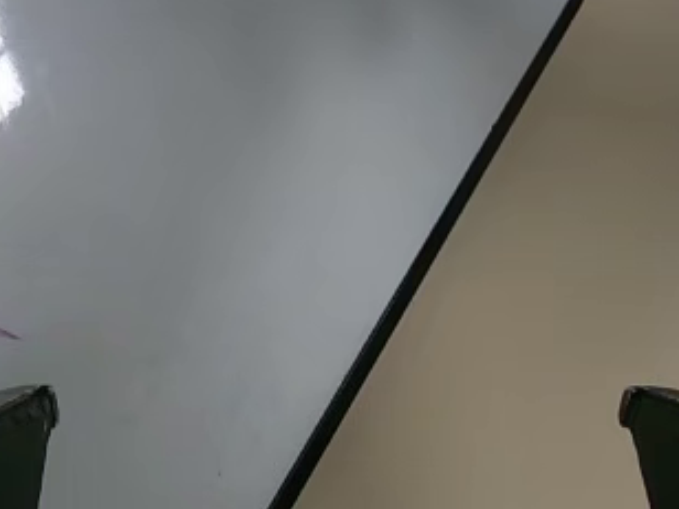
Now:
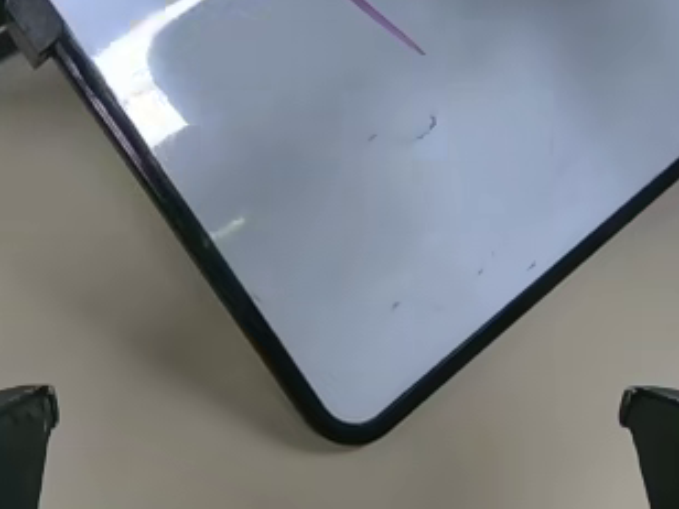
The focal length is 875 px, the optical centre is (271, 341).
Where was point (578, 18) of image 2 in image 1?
[208, 229]
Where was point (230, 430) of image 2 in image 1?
out of view
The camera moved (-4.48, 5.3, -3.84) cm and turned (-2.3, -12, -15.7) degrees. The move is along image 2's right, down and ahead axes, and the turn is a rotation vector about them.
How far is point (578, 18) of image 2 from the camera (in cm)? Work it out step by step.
Match in image 1: (208, 229)
Lens distortion: small
With the camera's turn undone = (208, 229) rotated by (2.3, 12, 15.7) degrees = (428, 204)
Shift in y = 204 − 18 = 186 px
Pixels from centre = 204 − 341 = -137 px
Depth = (focal length × move down − pixels from centre × move ahead) ÷ shift = (875 × 5.3 − (-137) × (-3.84)) ÷ 186 = (4637.5 − 526.08) ÷ 186 = 4111.42 ÷ 186 = 22.1 cm
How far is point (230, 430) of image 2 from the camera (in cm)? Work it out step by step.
Match in image 1: out of view, so can't triangulate
Depth by eye ≈ 18.5 cm
